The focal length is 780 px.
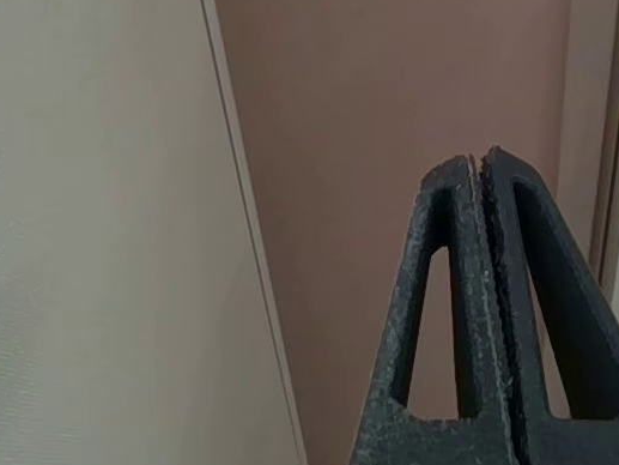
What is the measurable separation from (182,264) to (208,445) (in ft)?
0.432

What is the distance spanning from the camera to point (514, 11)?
0.690 metres

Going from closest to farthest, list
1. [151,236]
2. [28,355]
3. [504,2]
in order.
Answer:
[28,355]
[151,236]
[504,2]

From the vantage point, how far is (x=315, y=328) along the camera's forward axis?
0.881m

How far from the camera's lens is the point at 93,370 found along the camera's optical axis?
39.2cm

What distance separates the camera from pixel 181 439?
19.70 inches

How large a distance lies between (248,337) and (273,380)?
0.292 feet

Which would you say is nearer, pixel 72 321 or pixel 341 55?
pixel 72 321

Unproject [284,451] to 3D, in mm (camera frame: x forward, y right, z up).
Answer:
(754, -21, -208)

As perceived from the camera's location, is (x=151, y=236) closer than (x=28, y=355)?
No

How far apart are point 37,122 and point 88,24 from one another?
7.7cm

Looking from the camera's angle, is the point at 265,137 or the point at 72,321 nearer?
the point at 72,321

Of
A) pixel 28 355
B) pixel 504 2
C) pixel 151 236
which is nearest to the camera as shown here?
pixel 28 355

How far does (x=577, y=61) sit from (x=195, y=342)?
17.19 inches

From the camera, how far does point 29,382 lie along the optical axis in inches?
13.27

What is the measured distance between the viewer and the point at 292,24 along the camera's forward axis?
725 mm

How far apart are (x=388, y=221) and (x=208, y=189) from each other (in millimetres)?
286

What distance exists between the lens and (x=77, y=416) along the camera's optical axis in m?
0.375

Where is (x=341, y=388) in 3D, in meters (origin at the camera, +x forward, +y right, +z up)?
(0.916, 0.041, -0.182)

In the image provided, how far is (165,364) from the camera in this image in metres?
0.480

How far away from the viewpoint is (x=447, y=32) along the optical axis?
2.329 ft

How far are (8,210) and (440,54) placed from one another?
1.603ft

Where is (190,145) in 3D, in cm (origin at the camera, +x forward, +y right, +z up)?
(53.9, -7.8, 5.9)
